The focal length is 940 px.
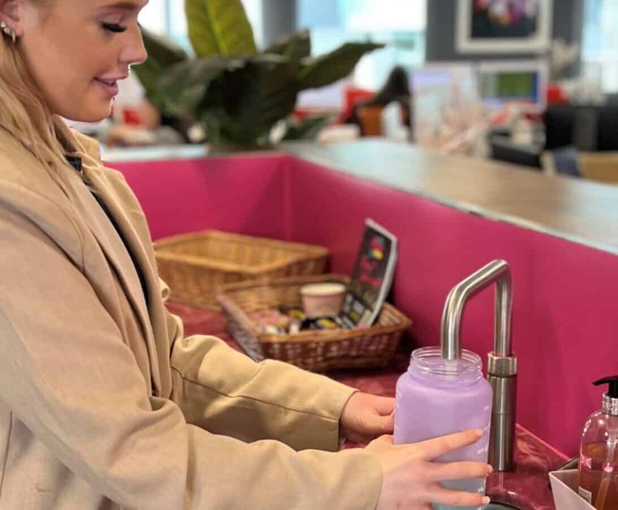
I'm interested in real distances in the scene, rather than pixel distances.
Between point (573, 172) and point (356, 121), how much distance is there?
10.7ft

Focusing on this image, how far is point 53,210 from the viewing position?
84 cm

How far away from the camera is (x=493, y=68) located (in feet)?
32.3

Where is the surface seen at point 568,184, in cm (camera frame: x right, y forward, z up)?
(51, 187, 14)

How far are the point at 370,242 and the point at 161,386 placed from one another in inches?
38.3

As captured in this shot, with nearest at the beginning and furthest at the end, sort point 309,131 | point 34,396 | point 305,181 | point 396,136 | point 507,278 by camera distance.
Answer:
point 34,396, point 507,278, point 305,181, point 309,131, point 396,136

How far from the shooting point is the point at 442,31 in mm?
10444

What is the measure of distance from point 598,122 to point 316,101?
297 centimetres

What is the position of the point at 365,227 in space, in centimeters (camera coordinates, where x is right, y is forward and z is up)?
(12, 208, 6)

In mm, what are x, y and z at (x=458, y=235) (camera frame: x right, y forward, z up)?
(259, 1635, 34)

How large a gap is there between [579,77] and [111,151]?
27.5 feet

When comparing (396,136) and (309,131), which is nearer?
(309,131)

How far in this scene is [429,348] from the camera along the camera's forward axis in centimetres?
110

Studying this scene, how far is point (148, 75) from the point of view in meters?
2.75

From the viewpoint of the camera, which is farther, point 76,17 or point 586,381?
point 586,381

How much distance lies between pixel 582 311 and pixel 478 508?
1.29 feet

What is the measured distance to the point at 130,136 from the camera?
580 cm

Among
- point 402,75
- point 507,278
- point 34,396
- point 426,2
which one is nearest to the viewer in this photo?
point 34,396

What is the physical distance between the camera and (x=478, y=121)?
15.9ft

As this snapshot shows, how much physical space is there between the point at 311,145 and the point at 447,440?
6.57 ft

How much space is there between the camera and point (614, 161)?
598 centimetres

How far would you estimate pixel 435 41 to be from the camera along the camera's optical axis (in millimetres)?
10495

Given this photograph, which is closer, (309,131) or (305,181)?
(305,181)
